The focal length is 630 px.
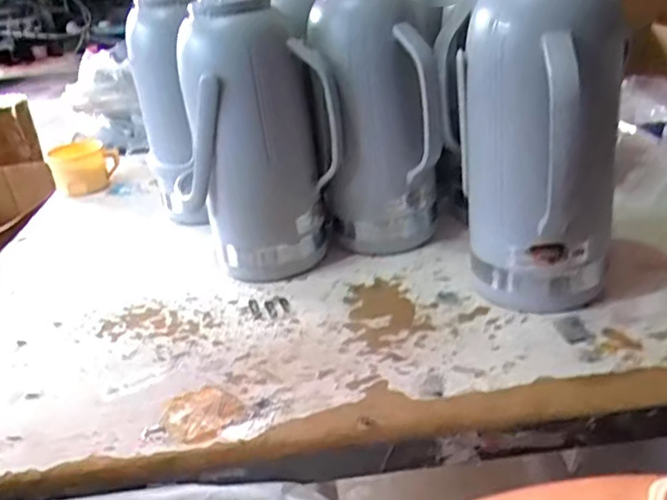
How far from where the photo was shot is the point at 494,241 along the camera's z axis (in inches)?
28.04

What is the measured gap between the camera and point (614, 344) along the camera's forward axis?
669 mm

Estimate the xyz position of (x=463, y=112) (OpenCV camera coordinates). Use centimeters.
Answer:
(14.6, -15.4, 71.1)

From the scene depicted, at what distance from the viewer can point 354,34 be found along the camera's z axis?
774 mm

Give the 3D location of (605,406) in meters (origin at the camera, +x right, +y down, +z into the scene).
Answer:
(0.256, 0.147, 0.594)

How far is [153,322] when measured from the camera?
815 millimetres

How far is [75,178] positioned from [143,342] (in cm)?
56.1

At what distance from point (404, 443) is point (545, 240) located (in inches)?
10.40

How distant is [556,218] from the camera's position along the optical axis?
25.60 inches

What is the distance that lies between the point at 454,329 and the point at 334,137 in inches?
11.84

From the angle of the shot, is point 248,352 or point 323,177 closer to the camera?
point 248,352

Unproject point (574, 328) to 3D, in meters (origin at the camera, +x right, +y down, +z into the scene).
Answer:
(0.267, 0.087, 0.700)

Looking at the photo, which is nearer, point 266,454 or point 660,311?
point 266,454

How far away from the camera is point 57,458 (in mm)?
600

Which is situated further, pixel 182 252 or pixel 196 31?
pixel 182 252

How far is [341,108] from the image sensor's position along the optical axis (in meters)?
0.817

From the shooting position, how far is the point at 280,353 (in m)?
0.720

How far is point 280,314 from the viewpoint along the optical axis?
31.32 inches

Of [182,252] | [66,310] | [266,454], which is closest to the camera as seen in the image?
[266,454]

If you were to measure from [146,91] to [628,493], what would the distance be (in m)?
0.904

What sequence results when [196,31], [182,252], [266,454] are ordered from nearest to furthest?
[266,454], [196,31], [182,252]

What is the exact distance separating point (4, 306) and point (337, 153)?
20.05 inches

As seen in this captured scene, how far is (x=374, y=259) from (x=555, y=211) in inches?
12.10
